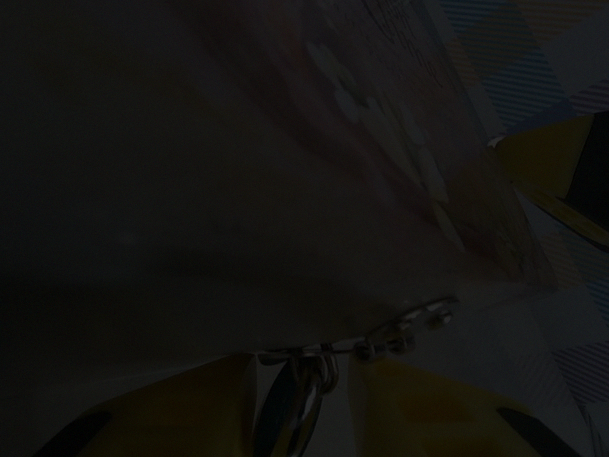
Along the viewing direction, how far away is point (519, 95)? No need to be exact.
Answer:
58 cm
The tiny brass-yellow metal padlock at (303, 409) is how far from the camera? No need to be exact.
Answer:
8 cm
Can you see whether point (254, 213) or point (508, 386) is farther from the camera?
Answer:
point (508, 386)
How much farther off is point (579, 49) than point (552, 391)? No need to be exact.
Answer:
8 cm
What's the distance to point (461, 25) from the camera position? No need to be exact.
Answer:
61 cm
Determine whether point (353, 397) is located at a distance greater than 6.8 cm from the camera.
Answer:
yes
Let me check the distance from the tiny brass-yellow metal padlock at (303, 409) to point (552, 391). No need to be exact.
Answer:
50 cm
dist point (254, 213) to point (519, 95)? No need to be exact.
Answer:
67 cm
